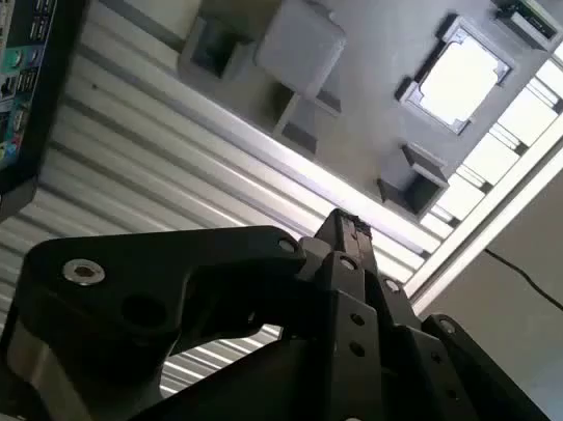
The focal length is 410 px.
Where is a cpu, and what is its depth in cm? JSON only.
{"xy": [459, 80], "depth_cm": 27.8}
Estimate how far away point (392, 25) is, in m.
0.273
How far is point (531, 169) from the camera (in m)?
0.342
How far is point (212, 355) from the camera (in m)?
0.435
